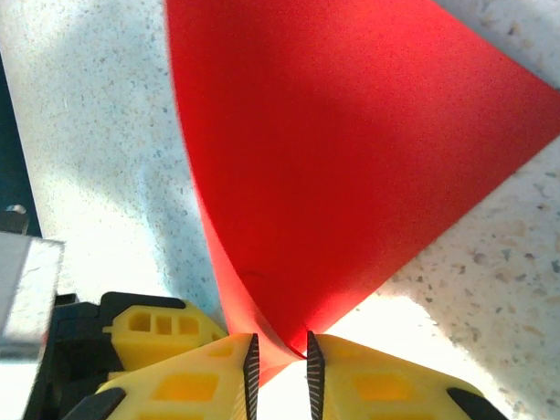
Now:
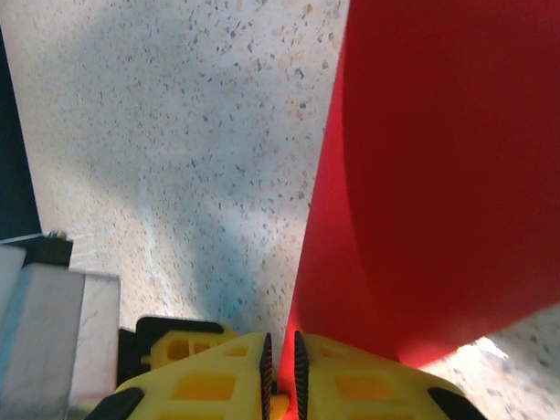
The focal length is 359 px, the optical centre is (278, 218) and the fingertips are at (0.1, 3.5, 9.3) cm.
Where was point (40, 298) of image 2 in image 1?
out of view
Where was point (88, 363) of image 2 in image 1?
[24, 308]
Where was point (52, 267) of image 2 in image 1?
[4, 232]
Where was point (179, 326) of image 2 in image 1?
[142, 301]
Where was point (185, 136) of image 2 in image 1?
[151, 128]
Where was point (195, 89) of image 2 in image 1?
[155, 83]
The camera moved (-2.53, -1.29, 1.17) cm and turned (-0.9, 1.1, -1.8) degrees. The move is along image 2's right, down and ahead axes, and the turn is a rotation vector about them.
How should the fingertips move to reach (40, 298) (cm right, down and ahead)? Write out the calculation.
Same point in image 1: out of view, so can't triangulate
Estimated depth ~ 8.2 cm
Right of the camera = (x - centre x) * depth / focal length = (40 - 278) * 8.2 / 359 = -5.4 cm
Down from the camera = (y - centre y) * depth / focal length = (298 - 218) * 8.2 / 359 = 1.8 cm
From the fingertips = (right, down, depth) - fingertips = (-5.4, 1.8, 8.2) - (0.1, 3.5, 9.3) = (-5.5, -1.7, -1.1) cm
Is that point where the fingertips would close? no
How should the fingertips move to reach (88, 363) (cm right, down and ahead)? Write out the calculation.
Same point in image 1: (24, 308)
Lens distortion: small
Corrected for the turn = (24, 308) rotated by (0.9, -1.1, 1.8) degrees = (12, 295)
Shift in x = 12 - 88 = -76 px
Pixels from centre = 12 - 278 = -266 px
Depth = (focal length * move right - pixels from centre * move ahead) / shift = (359 * (-2.53) - (-266) * 1.17) / (-76) = (-908.27 - (-311.22)) / (-76) = -597.05 / (-76) = 7.9 cm
Right of the camera = (x - centre x) * depth / focal length = (88 - 278) * 7.9 / 359 = -4.2 cm
Down from the camera = (y - centre y) * depth / focal length = (363 - 218) * 7.9 / 359 = 3.2 cm
From the fingertips = (right, down, depth) - fingertips = (-4.2, 3.2, 7.9) - (0.1, 3.5, 9.3) = (-4.3, -0.3, -1.4) cm
Is that point where the fingertips would close? maybe
